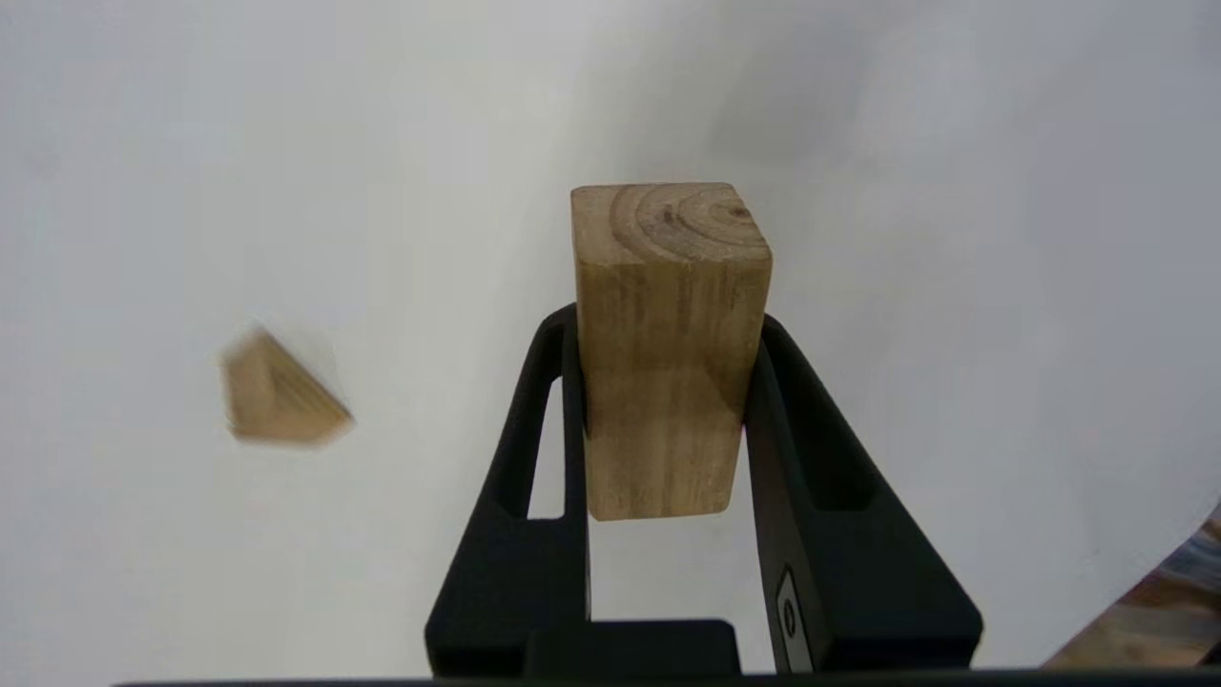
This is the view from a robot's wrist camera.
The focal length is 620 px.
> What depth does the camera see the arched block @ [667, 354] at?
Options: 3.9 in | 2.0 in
3.9 in
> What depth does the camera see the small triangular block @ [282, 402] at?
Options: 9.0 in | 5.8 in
9.0 in
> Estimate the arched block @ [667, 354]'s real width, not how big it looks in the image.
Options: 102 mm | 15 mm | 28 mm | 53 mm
28 mm
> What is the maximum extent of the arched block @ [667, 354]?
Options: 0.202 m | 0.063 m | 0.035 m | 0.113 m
0.063 m
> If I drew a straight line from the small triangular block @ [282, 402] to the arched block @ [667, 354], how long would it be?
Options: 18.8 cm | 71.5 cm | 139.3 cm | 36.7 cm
18.8 cm
